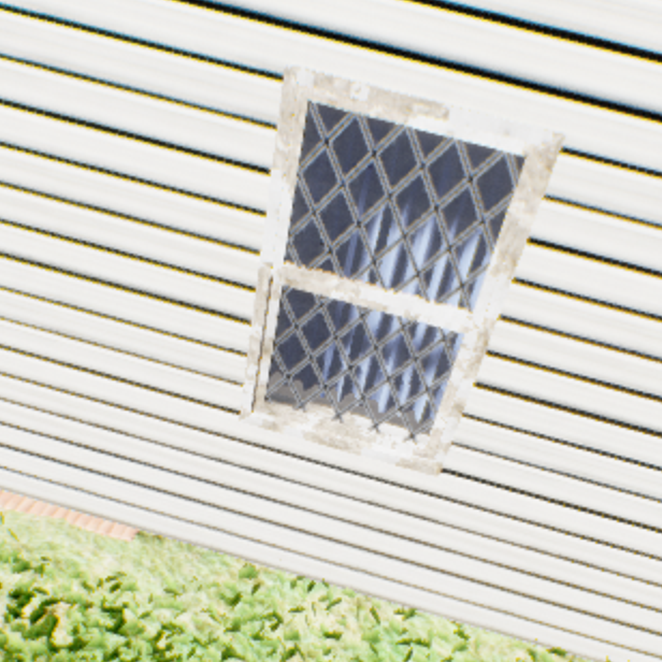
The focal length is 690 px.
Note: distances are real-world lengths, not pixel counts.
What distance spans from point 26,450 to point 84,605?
102 cm

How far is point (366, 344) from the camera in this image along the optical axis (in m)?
3.56

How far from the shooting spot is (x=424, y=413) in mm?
3602

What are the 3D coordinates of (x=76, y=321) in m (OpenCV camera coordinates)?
(-1.23, -0.03, 3.40)

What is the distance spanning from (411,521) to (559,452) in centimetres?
85

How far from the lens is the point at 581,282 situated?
2.83 metres

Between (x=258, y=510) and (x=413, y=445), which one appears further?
(x=258, y=510)

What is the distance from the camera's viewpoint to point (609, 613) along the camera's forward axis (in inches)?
137

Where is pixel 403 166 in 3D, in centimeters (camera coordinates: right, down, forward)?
(31, -68, 318)

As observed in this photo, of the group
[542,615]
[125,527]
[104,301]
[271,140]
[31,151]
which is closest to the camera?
[271,140]

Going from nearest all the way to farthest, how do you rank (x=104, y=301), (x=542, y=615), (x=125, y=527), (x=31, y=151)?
(x=31, y=151)
(x=104, y=301)
(x=542, y=615)
(x=125, y=527)

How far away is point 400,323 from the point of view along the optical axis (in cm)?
339

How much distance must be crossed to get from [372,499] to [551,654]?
136 centimetres

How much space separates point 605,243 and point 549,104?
0.55m

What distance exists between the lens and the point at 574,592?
3.47 metres

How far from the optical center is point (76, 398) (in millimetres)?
3608

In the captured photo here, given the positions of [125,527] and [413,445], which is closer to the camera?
[413,445]

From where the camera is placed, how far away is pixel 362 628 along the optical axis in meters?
3.57

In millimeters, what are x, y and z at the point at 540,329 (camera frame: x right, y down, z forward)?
(880, 13, 2940)

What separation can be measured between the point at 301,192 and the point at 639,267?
148cm

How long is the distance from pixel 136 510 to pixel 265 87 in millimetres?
2376

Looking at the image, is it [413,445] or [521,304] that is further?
[413,445]

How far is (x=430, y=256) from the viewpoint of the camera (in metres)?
3.26
